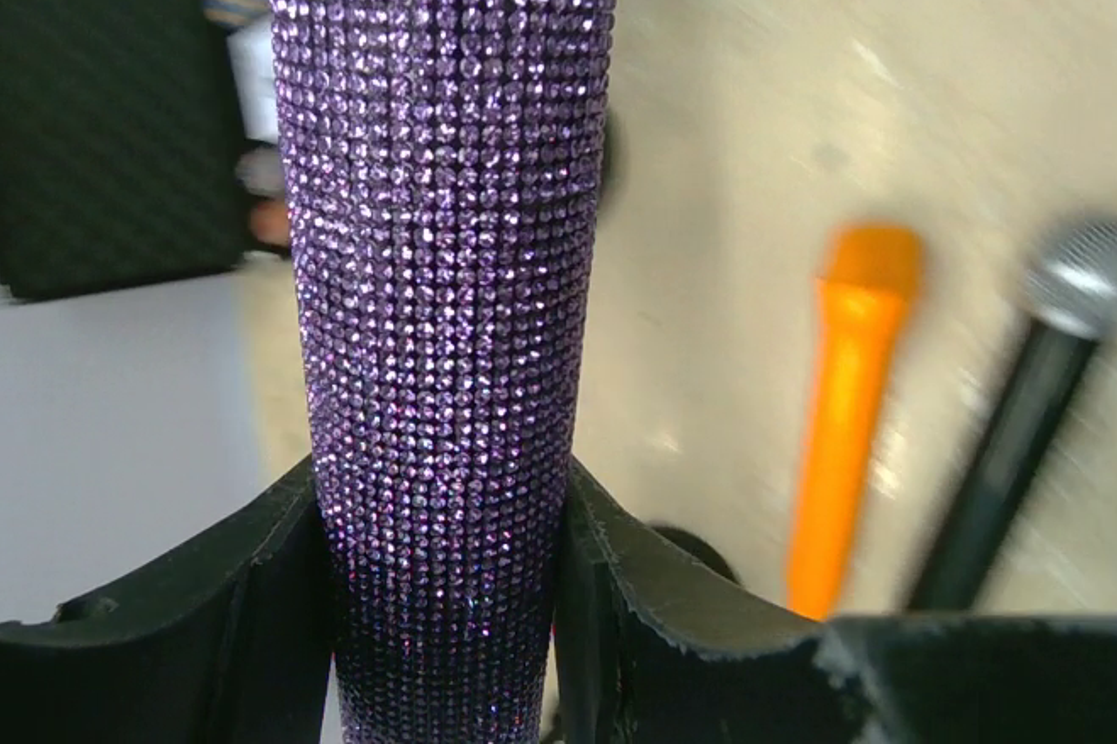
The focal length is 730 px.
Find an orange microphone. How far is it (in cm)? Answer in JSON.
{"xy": [877, 260], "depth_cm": 35.5}
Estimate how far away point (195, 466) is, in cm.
75.0
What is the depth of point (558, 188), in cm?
8.2
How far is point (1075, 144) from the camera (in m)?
0.335
